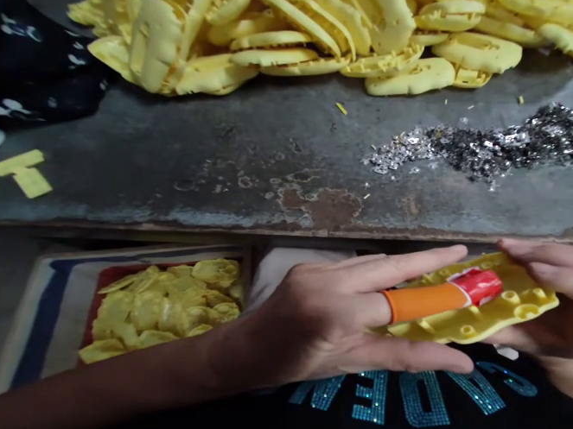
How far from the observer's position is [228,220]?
14.07 inches

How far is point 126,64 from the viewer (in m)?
0.473

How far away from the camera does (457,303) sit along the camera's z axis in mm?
113

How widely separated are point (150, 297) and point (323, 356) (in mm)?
806

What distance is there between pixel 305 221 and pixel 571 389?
0.305 metres

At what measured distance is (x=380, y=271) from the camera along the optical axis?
13.5 centimetres

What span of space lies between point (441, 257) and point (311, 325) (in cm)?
8.6

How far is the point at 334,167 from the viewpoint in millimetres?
348

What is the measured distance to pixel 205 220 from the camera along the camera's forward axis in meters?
0.369

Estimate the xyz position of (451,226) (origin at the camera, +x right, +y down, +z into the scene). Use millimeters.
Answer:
(166, 12, 258)

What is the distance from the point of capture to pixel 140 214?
0.400m

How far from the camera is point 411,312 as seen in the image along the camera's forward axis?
4.34 inches

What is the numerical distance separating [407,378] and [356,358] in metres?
0.047

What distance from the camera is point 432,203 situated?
282 millimetres

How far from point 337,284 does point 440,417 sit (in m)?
0.106

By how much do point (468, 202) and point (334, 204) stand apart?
14.9 centimetres

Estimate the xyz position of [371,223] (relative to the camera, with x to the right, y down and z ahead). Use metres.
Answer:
(0.087, 0.010, 0.292)

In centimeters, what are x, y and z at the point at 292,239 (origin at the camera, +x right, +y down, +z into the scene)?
(0.8, 4.5, 40.2)
